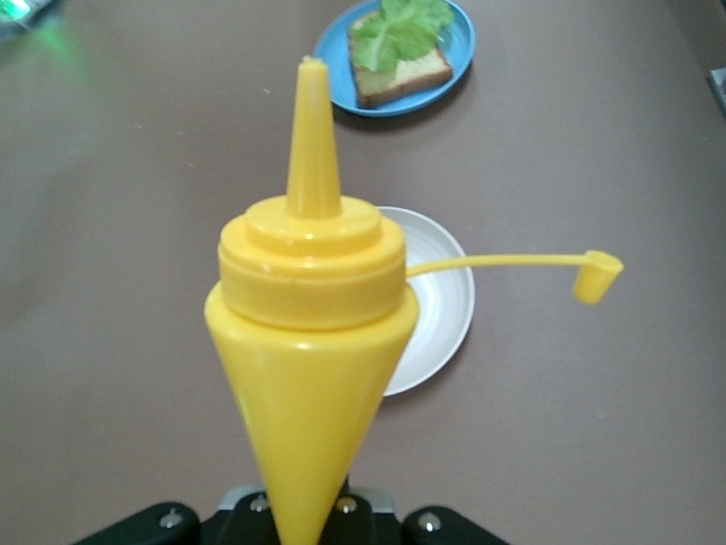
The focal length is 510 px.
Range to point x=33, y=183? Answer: 0.695 meters from the camera.
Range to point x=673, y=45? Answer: 0.560 meters from the camera.
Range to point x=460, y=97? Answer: 0.594 meters from the camera.
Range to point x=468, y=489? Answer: 0.417 meters from the camera.
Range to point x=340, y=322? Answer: 0.093 meters from the camera.
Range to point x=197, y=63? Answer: 0.725 meters from the camera.
